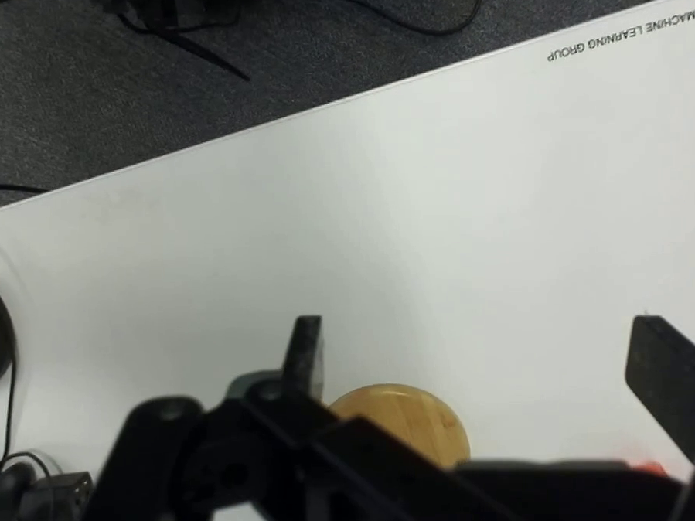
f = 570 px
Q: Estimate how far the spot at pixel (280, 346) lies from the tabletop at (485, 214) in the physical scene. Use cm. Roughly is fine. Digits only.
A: 23
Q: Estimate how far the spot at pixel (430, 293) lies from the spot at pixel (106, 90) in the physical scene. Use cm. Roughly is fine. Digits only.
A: 107
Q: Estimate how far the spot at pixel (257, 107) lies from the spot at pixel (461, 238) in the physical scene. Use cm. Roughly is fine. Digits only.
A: 89
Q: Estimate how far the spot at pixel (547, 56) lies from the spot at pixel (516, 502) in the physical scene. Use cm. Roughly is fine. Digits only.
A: 44
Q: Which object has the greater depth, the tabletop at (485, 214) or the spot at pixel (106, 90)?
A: spot at pixel (106, 90)
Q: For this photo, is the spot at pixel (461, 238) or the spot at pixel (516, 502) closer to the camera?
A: spot at pixel (516, 502)
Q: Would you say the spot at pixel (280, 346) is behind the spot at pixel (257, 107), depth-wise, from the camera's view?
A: Nope
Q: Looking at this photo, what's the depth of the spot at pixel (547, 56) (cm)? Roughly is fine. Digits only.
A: 46
